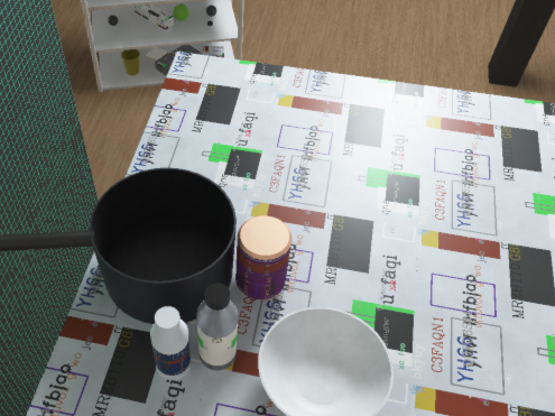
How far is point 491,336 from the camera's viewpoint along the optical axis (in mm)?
904

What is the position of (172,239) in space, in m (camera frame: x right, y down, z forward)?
(-0.163, 0.048, 0.965)

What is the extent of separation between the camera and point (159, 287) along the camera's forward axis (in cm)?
79.1

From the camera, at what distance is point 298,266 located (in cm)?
95.6

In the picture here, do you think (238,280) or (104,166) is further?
(104,166)

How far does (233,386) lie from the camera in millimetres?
823

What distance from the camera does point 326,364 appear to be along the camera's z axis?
0.851 metres

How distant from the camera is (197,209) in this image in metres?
0.962

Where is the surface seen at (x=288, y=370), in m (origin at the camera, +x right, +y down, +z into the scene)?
(0.015, 0.218, 0.839)

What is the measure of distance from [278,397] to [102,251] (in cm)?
33.0

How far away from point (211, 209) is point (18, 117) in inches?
19.05

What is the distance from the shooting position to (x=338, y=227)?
1010mm

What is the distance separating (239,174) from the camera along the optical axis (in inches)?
42.01

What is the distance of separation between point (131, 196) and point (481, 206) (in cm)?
56.1

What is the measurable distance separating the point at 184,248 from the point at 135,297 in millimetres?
153

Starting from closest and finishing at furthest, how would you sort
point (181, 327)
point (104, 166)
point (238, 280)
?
point (181, 327) < point (238, 280) < point (104, 166)

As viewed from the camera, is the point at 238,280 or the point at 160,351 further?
the point at 238,280
